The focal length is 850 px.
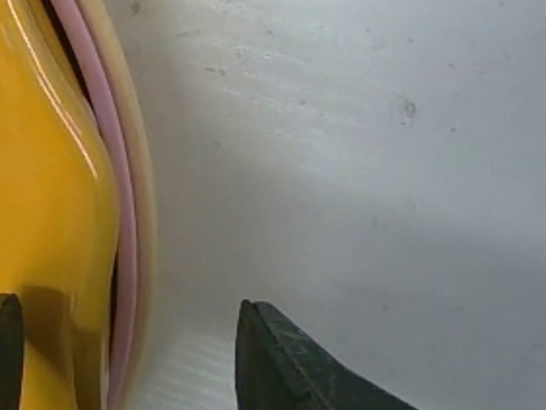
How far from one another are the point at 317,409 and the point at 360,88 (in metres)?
0.082

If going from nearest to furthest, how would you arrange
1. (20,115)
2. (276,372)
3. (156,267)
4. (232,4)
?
(276,372), (20,115), (232,4), (156,267)

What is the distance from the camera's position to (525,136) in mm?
160

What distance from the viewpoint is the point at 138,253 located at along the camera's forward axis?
0.487 ft

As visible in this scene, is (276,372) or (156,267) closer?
(276,372)

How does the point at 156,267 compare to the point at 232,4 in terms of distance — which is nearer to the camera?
the point at 232,4

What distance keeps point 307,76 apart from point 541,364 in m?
0.072

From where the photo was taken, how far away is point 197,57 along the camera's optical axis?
16.5 centimetres

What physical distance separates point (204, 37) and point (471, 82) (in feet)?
0.163

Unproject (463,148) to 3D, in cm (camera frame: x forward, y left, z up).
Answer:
(16.2, -3.4, 1.0)

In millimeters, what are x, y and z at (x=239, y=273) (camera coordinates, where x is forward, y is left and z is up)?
(179, 8, -14)

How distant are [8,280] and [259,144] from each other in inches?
2.19

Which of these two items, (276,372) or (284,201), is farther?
(284,201)

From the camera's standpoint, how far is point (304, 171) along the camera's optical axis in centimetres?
16.9

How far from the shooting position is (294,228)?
0.173 meters

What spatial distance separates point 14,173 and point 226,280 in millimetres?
56

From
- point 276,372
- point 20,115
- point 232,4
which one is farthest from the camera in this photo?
point 232,4

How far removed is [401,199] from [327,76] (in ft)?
0.090

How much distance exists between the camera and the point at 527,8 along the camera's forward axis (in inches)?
6.00

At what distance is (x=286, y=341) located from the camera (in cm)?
11.8

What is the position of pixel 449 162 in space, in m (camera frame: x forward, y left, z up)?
(0.163, -0.032, 0.008)

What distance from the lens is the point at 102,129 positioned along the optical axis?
0.138 metres

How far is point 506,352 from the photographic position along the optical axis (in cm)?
17.4
